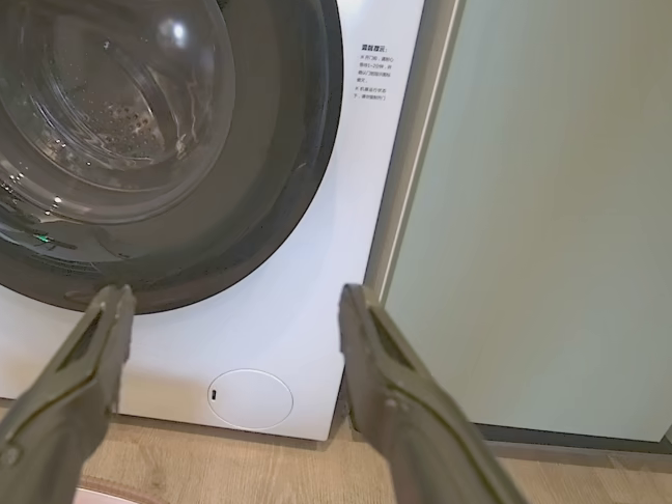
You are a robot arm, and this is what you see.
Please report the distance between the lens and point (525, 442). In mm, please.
786mm
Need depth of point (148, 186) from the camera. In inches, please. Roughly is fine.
21in
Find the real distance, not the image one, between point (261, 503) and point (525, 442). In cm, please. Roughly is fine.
37cm
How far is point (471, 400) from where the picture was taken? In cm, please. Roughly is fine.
73cm
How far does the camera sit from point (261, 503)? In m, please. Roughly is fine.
0.66m
